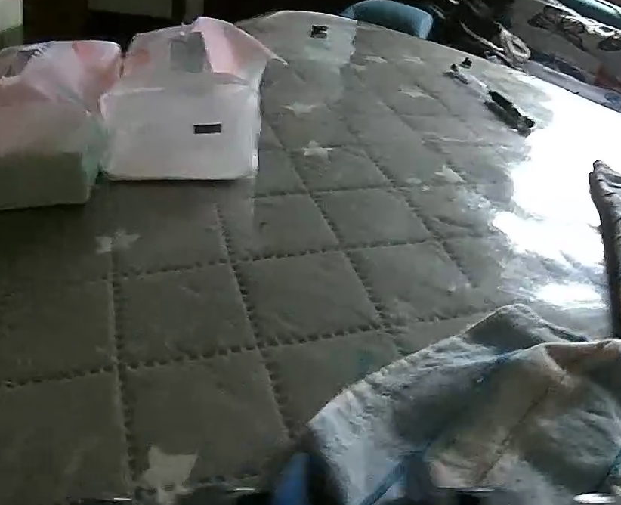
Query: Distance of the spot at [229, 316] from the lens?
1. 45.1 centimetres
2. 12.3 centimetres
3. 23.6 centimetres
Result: 3. 23.6 centimetres
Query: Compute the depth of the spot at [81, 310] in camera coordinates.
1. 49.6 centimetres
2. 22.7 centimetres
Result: 2. 22.7 centimetres
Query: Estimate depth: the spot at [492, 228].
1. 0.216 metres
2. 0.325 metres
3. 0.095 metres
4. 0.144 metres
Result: 2. 0.325 metres
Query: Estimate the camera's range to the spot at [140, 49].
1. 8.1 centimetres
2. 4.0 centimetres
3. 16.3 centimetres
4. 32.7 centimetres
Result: 4. 32.7 centimetres
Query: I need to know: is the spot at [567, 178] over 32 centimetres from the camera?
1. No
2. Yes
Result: 2. Yes
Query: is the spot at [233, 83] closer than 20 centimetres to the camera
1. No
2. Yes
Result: 1. No
